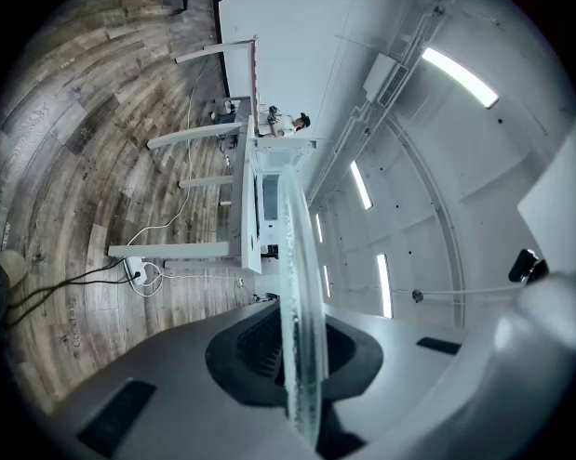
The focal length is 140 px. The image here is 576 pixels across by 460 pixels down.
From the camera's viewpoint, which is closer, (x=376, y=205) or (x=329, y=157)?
(x=376, y=205)

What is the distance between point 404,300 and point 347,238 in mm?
2653

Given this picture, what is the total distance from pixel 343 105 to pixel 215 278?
4289 mm

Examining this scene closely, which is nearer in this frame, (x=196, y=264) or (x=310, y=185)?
(x=196, y=264)

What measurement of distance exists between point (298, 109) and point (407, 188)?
2.946 meters

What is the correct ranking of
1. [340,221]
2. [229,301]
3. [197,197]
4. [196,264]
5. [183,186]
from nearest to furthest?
1. [196,264]
2. [183,186]
3. [197,197]
4. [229,301]
5. [340,221]

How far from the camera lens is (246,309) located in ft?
0.278

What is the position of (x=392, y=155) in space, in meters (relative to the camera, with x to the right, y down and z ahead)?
(2.336, -1.676, 2.482)

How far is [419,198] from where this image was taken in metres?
2.057

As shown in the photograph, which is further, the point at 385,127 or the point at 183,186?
the point at 385,127

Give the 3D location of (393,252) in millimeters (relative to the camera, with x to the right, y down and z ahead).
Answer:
(2435, 523, 2774)

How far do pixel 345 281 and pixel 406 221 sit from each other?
307.6 cm

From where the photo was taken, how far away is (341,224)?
16.192ft

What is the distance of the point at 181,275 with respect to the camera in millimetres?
1000

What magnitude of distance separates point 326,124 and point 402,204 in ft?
8.771

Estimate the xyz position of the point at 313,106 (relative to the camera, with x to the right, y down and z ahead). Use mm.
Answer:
(563, -2829, 2543)

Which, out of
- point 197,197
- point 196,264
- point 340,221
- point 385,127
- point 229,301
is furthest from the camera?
point 340,221

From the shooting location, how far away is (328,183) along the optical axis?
4745 mm

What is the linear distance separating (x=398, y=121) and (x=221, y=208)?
372.1 cm

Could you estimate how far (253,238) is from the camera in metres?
0.613

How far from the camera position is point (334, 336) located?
0.204 feet

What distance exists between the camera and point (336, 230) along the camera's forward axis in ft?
17.271

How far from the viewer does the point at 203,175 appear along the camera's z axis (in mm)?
1476
